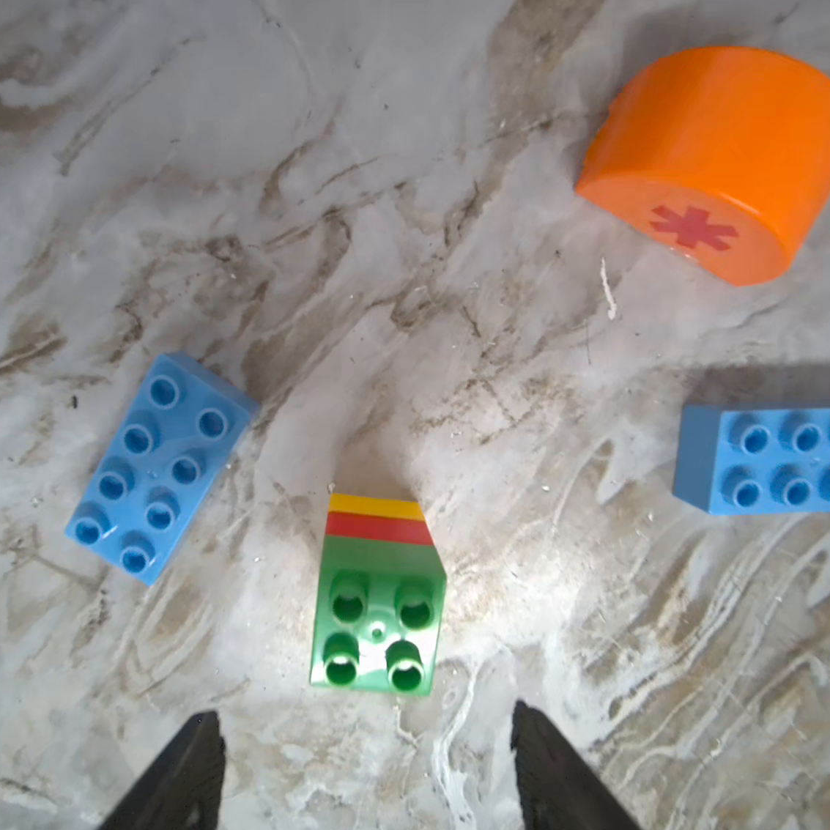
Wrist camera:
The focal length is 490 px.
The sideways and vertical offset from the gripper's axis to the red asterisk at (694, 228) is 4 inches right and 3 inches up.
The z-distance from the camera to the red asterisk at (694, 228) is 6 inches.
